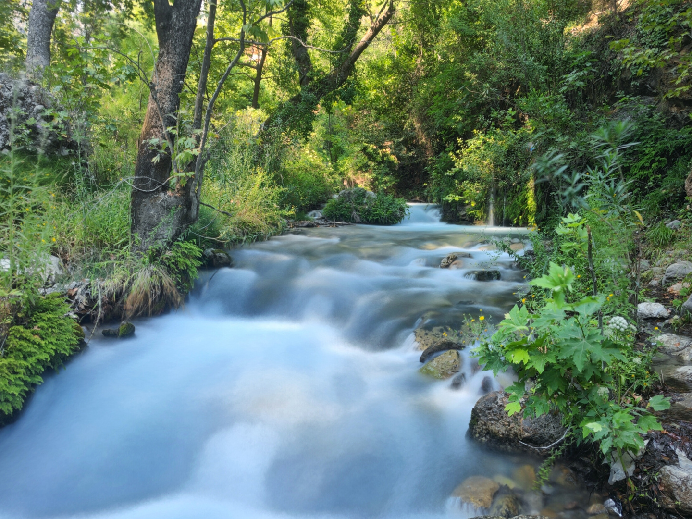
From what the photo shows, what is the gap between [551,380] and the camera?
81.5 inches

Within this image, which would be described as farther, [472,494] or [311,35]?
[311,35]

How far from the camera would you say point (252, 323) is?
5560 mm

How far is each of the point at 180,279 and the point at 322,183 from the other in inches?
298

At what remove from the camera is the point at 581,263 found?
147 inches

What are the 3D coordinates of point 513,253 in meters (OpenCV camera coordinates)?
(2.22, -0.09, 5.38)

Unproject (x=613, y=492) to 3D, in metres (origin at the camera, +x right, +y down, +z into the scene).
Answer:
(1.65, 1.44, 2.49)

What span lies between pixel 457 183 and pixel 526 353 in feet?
32.1

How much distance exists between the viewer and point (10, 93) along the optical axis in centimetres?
762

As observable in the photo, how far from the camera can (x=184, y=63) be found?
5857mm

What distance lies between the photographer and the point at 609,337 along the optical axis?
7.79 feet

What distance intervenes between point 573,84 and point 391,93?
978 centimetres

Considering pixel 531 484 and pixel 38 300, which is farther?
pixel 38 300

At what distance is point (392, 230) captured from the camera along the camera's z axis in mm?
10962

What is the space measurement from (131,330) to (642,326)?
552cm

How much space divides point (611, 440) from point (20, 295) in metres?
4.46

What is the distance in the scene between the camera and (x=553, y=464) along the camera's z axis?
281 cm

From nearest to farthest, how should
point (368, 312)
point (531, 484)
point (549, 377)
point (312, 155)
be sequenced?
point (549, 377), point (531, 484), point (368, 312), point (312, 155)

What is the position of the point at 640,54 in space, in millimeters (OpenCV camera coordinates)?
(3863, -2696, 5282)

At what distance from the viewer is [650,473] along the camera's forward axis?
2396 mm

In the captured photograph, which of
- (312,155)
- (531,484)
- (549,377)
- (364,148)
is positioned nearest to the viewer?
(549,377)

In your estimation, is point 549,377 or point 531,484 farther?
point 531,484

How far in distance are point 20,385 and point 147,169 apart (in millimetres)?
3270
